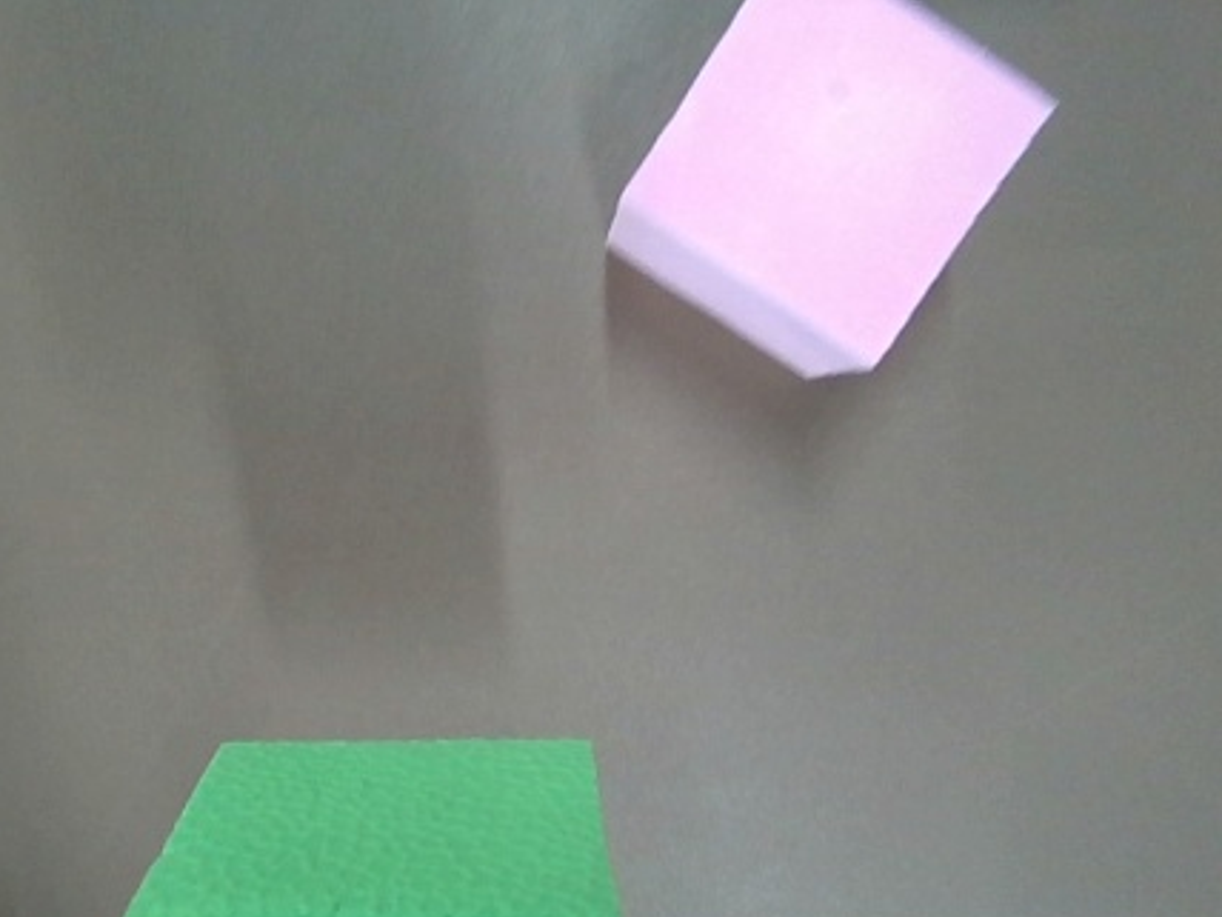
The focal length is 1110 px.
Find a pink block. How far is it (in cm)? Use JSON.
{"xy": [843, 135], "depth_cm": 21.8}
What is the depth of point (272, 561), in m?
0.302
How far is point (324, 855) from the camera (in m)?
0.134
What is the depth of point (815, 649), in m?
0.293
